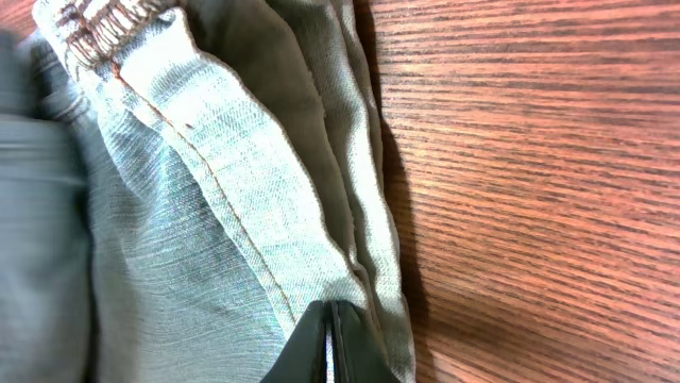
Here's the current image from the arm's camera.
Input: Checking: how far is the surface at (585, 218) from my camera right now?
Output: 65mm
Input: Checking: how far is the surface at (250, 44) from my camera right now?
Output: 92mm
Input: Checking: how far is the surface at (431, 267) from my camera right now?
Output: 85mm
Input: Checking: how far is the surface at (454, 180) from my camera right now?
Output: 77mm
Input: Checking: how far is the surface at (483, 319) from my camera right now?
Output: 80mm
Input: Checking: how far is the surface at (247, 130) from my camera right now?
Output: 91mm
